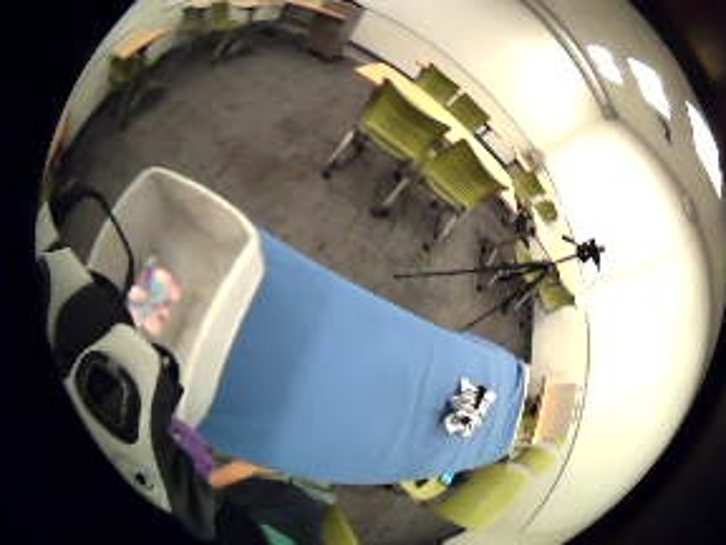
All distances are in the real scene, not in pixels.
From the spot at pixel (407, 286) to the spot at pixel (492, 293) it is 1.1m.
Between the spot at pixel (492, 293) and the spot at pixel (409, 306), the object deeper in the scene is the spot at pixel (492, 293).
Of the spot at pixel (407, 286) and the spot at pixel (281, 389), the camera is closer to the spot at pixel (281, 389).
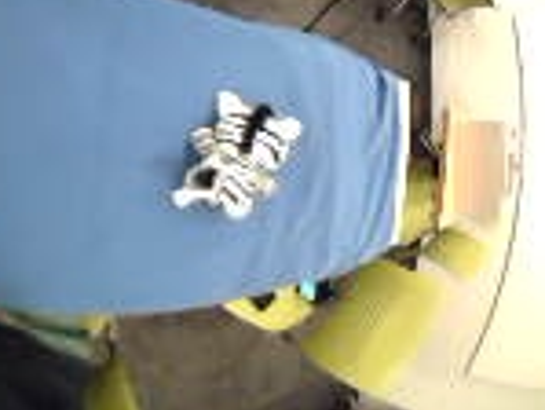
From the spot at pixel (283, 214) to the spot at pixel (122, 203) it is 0.3m.
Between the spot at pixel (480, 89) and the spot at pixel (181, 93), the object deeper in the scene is the spot at pixel (480, 89).
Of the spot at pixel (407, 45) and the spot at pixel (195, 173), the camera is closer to the spot at pixel (195, 173).
